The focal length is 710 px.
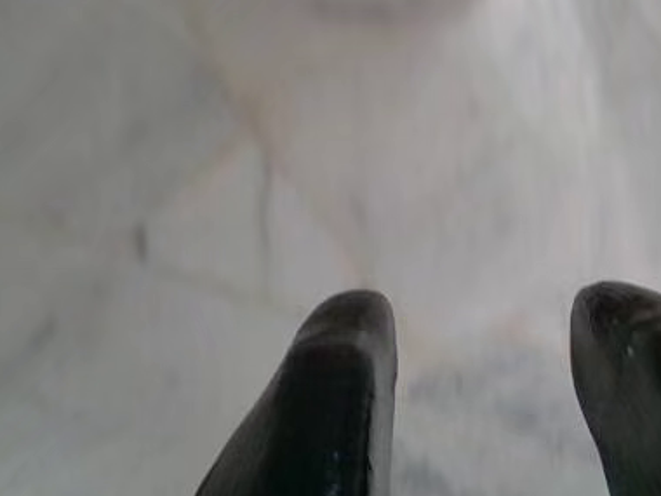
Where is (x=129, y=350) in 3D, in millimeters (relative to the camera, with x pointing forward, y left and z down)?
(705, 193, 100)

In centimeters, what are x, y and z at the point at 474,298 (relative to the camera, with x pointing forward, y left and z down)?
(67.2, -13.9, 4.9)

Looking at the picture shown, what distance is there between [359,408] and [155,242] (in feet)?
2.25

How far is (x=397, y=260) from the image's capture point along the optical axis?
0.69 m

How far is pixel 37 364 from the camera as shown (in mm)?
714

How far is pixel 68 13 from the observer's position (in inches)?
34.80

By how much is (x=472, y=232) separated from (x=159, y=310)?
12.42 inches

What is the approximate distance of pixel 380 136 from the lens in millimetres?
719

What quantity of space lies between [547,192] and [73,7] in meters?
0.60

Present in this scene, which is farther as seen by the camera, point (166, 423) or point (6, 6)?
point (6, 6)

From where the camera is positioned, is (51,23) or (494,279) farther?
(51,23)

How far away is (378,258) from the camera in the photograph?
69.1 centimetres

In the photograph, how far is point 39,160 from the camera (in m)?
0.81

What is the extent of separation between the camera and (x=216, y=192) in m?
0.73

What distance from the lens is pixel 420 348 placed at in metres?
0.67

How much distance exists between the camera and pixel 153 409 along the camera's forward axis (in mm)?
692

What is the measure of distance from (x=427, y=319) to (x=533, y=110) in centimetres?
23.9

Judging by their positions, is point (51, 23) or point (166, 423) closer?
point (166, 423)

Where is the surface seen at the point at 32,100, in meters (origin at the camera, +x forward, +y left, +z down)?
(0.856, 0.340, -0.169)

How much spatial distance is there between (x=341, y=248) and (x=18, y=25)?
0.51m

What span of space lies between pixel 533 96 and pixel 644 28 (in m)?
0.14
